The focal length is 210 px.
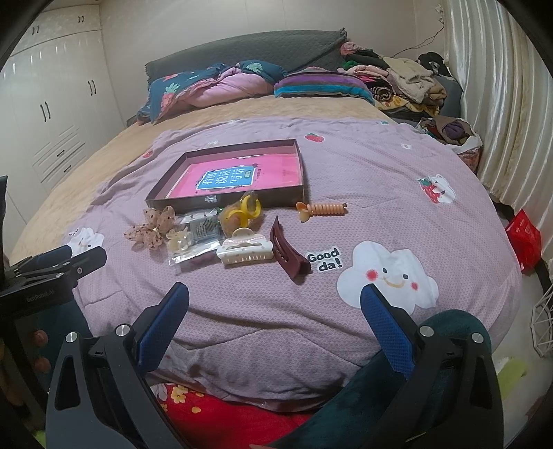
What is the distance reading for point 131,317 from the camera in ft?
0.784

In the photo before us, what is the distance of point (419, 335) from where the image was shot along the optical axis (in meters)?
0.060

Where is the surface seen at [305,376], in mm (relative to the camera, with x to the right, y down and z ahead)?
(37, 183, 211)

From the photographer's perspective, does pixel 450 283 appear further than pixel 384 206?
No

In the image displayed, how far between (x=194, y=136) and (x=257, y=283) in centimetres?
64.6

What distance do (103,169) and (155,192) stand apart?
67.0 cm

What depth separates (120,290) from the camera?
0.261 metres

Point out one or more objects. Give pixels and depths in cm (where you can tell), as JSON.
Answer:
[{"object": "box", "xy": [224, 204]}, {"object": "bed", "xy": [242, 311], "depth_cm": 23.5}, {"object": "purple quilt", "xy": [380, 193], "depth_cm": 35.6}]

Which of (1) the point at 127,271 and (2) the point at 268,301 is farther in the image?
(1) the point at 127,271

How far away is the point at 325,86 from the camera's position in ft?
3.493

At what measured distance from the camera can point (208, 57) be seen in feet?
5.180

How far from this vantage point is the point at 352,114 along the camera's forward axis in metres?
0.793

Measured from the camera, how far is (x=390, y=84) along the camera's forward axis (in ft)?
4.070

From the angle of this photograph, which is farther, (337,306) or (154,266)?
(154,266)

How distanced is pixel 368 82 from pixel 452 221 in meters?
1.533

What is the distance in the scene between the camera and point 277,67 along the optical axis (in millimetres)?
1179

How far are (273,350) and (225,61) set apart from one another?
233.0 centimetres

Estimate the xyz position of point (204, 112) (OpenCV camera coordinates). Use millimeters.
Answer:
(-435, -704, 1118)
